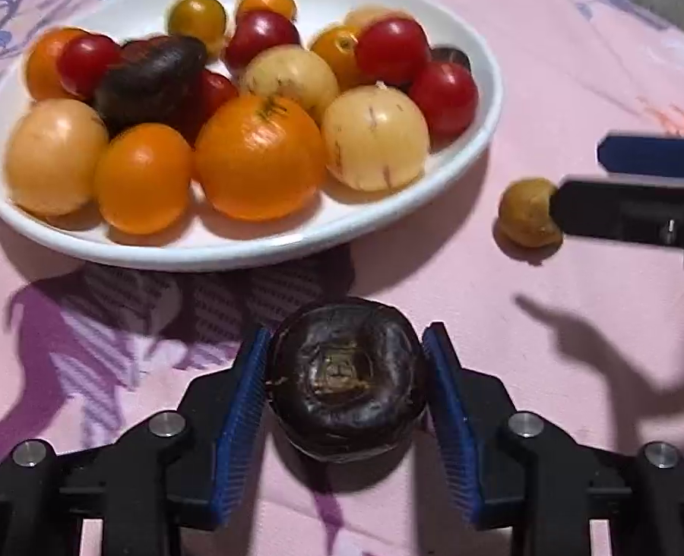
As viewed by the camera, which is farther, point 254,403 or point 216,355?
point 216,355

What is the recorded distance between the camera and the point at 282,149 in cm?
14.4

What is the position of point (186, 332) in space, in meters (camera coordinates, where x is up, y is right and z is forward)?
(-0.019, -0.051, 0.148)

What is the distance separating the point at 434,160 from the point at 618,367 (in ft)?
0.342

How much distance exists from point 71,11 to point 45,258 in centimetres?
30.6

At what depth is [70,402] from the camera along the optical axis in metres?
0.130

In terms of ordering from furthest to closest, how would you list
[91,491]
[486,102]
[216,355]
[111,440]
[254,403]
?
[486,102], [216,355], [111,440], [254,403], [91,491]

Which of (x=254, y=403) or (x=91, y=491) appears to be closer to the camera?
(x=91, y=491)

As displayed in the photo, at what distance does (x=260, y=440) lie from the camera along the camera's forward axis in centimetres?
12.9

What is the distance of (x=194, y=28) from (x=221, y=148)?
125 millimetres

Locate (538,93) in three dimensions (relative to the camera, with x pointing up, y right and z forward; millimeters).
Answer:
(104, 114, 237)

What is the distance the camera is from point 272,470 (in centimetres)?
12.4

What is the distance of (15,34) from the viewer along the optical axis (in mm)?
304

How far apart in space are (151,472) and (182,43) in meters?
0.144

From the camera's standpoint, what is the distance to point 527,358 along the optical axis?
146 mm

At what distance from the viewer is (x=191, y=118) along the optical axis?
0.534 feet

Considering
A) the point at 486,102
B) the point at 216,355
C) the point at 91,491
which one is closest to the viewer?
the point at 91,491

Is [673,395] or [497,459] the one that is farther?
[673,395]

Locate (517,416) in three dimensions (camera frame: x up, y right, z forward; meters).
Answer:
(-0.027, 0.033, 0.081)

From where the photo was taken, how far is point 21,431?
0.401ft

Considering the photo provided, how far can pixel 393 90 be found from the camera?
16.6 centimetres

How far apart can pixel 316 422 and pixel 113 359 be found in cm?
7.7

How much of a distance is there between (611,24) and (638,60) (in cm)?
6.4
